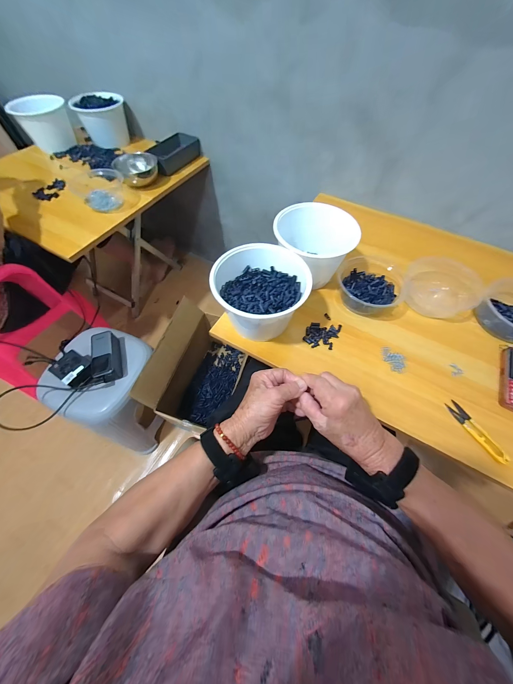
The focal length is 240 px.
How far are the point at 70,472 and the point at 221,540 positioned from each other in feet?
2.670

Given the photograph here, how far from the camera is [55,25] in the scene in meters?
0.759

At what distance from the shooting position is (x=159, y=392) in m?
0.706

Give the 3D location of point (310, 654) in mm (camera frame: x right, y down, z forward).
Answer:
(35, 201, 153)

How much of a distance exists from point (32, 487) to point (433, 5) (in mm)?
1491

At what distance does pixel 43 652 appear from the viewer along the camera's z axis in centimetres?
15.7

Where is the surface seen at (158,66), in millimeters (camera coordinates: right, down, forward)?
(-316, -891, 773)

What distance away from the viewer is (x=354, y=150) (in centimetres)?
63.4

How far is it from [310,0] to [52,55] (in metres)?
0.928

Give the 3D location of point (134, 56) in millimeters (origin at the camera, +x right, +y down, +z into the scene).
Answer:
(-388, -907, 760)

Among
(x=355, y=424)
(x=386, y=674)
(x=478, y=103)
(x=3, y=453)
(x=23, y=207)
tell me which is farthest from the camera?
(x=3, y=453)

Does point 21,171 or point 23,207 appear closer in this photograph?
point 23,207

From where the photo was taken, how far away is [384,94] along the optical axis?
536 millimetres

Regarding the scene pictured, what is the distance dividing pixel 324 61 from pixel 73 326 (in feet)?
3.224

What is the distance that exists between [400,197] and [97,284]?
3.944 feet

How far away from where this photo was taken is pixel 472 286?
0.518 m

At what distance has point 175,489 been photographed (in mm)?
286

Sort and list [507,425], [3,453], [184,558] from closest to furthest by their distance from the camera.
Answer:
1. [184,558]
2. [507,425]
3. [3,453]

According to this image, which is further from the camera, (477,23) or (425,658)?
(477,23)

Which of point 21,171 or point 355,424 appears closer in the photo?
point 355,424

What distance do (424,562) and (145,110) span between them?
4.565 ft

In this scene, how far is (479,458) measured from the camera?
0.374 m

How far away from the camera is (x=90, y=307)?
798mm
